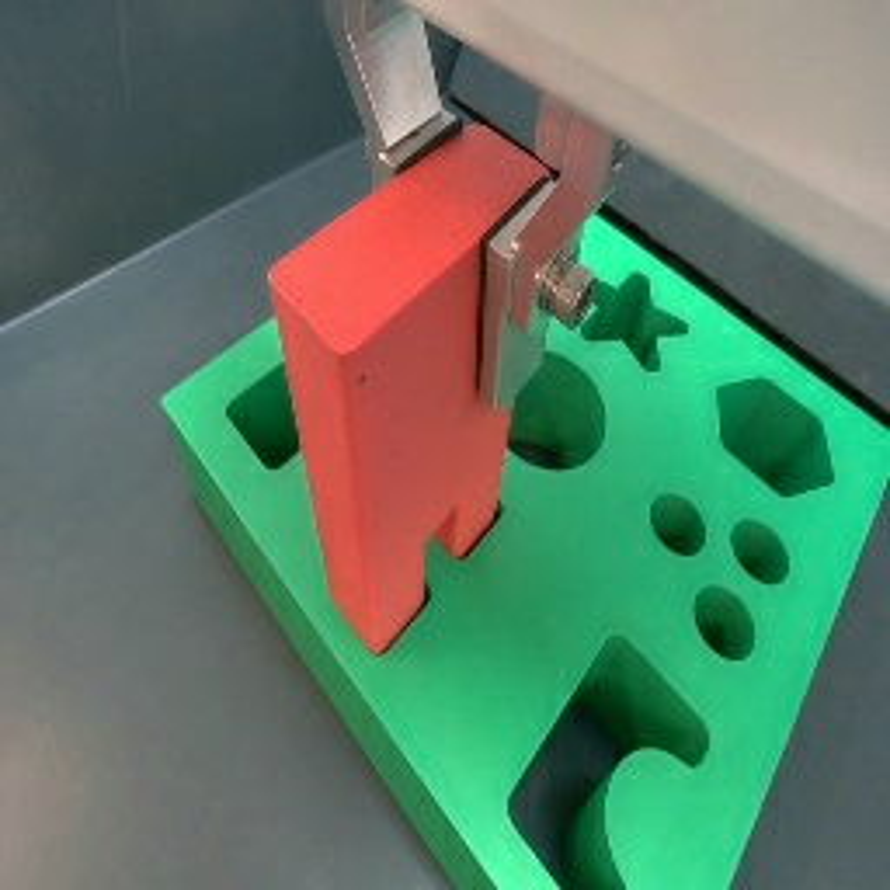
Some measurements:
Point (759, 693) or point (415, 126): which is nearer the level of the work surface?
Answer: Point (759, 693) is lower.
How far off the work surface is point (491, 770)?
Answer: Its height is 0.048 m.
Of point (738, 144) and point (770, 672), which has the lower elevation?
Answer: It's point (770, 672).
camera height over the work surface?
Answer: It's 0.218 m up.
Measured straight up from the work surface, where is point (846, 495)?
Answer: It's 0.049 m up.
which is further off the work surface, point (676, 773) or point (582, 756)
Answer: Point (676, 773) is higher.
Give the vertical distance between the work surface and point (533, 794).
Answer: Its height is 0.000 m.
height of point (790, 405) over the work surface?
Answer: Its height is 0.046 m.
